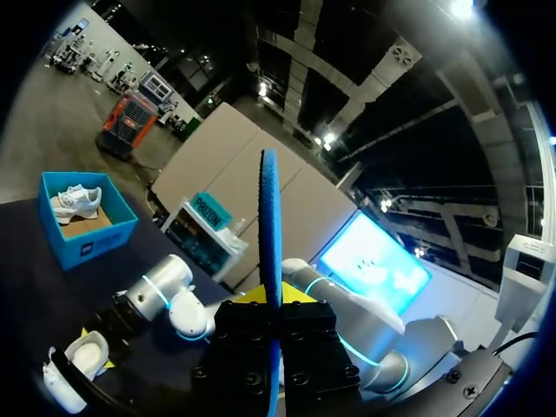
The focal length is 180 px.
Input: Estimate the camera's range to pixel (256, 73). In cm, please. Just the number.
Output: 590.3
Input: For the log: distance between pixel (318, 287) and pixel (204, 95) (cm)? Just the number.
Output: 848.6
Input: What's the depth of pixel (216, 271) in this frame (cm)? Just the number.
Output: 169.3
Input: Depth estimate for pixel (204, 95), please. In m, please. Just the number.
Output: 6.279
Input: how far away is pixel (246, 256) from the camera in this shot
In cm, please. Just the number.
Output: 204.6
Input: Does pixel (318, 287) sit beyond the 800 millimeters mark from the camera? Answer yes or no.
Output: no
